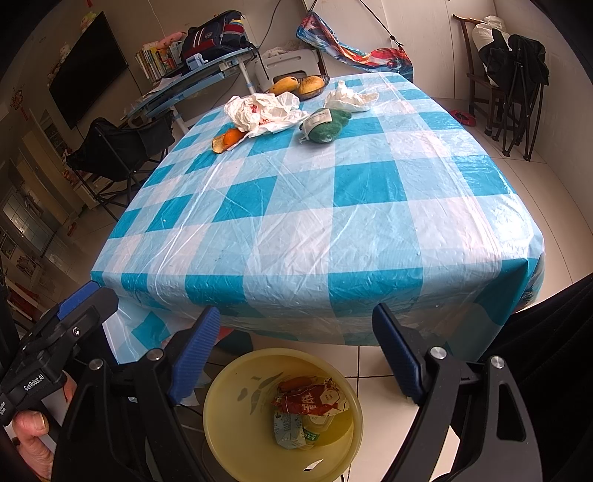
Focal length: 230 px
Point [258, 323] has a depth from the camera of 19.2 cm.
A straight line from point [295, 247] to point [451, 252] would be 9.8 cm long.
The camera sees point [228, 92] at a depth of 124.3 cm.
